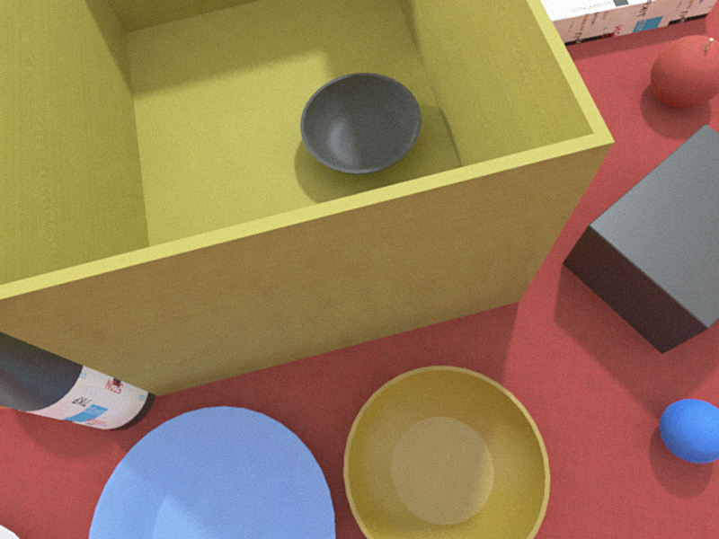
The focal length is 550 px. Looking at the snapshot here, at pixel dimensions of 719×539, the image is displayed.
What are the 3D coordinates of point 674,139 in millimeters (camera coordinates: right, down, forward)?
(282, -116, 497)

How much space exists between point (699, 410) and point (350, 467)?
238 millimetres

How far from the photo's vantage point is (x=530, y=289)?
45.4cm

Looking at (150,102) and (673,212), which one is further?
(150,102)

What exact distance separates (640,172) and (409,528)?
0.354 m

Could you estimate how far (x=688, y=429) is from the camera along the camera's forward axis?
0.368m

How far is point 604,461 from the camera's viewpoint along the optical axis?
0.401 metres

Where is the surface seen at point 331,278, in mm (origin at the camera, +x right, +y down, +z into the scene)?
(-16, 5, 310)

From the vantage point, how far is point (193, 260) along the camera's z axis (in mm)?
251

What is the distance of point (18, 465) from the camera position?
0.430 meters

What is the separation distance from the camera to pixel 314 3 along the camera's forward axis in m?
0.587

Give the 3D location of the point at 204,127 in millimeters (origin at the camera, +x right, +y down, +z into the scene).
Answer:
(-150, -138, 536)

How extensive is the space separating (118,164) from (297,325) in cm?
22.7

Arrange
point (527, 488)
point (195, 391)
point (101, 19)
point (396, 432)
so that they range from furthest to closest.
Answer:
1. point (101, 19)
2. point (195, 391)
3. point (396, 432)
4. point (527, 488)

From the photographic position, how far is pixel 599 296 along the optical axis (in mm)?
445

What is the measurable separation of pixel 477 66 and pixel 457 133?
10.2 cm

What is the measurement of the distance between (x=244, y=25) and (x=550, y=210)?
426 mm

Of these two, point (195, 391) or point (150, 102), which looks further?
point (150, 102)

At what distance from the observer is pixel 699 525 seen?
38.1cm

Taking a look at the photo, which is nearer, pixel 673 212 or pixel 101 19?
pixel 673 212

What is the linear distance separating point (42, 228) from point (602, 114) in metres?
0.466

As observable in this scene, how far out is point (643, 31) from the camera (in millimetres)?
545

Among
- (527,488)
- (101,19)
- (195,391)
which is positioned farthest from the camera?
(101,19)
